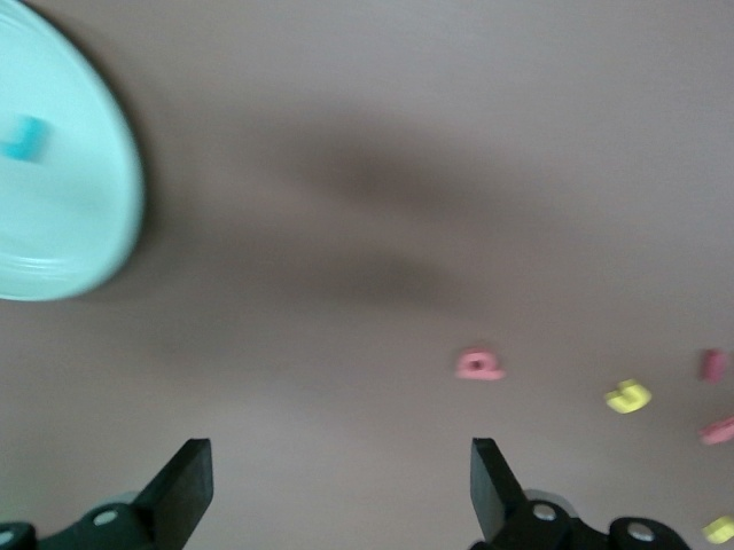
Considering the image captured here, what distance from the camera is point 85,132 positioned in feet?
0.91

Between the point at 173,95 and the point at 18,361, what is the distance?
0.891 ft

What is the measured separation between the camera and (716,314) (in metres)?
0.33

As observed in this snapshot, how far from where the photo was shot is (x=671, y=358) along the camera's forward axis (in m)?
0.34

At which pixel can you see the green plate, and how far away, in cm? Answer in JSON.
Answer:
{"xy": [69, 219], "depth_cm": 30.2}

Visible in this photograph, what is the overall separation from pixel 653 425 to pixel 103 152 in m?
0.47

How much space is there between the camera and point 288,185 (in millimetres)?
294

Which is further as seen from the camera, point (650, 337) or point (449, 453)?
point (449, 453)

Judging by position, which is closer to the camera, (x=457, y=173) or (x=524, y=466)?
(x=457, y=173)

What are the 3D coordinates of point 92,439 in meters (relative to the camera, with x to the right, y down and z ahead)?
(-0.259, 0.148, 0.409)

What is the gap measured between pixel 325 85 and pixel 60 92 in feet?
0.53

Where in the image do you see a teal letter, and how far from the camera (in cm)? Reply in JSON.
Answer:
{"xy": [31, 139], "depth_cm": 27.8}

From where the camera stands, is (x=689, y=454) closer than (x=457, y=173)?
No

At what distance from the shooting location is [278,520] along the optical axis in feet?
1.48

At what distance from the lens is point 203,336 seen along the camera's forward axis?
35.1cm

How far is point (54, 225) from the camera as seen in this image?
0.30m

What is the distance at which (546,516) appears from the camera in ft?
0.33

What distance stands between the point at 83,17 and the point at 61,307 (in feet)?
0.69

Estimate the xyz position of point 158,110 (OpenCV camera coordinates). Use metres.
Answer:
(-0.132, -0.106, 0.276)
